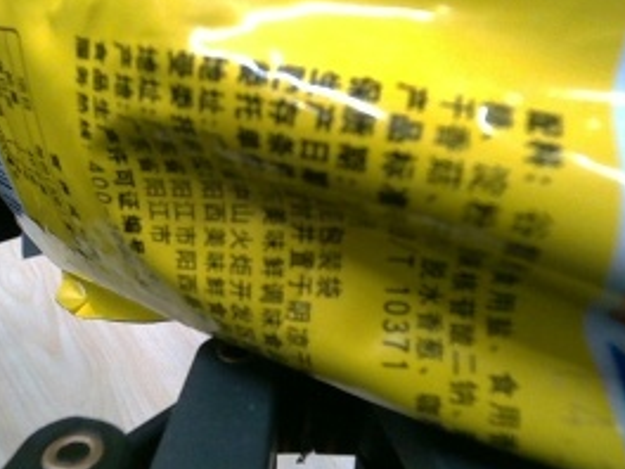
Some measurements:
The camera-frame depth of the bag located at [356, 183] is 0.050 m.
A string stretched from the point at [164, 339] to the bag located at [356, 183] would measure 0.242 m.
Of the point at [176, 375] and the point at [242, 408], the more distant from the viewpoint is the point at [176, 375].
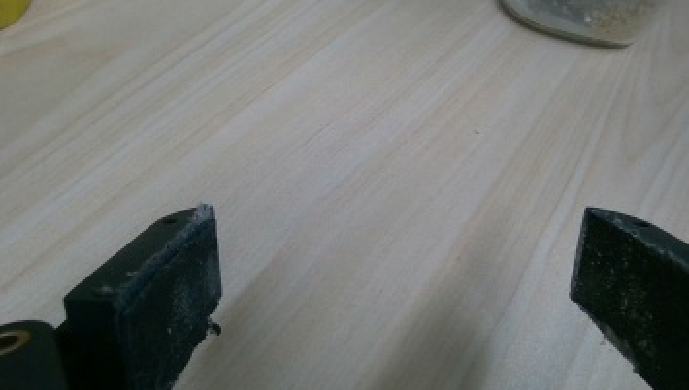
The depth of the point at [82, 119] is 0.137 m.
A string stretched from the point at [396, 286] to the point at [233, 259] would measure 0.047 m.
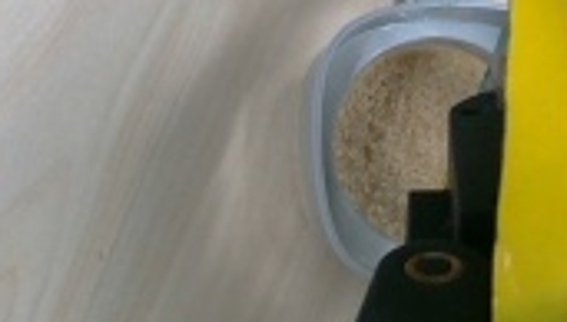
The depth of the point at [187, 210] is 0.284 m.
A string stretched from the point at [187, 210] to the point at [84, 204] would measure 0.035 m.
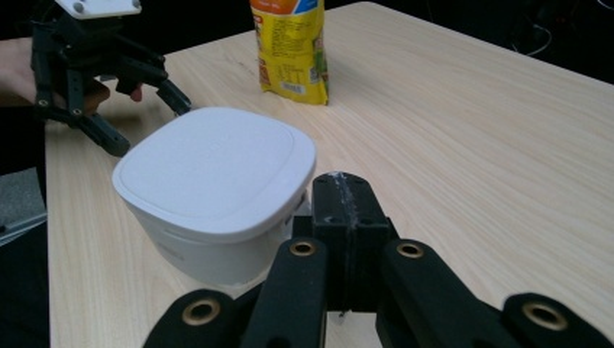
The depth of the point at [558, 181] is 0.272 m.
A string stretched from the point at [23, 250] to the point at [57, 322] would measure 0.195 m.
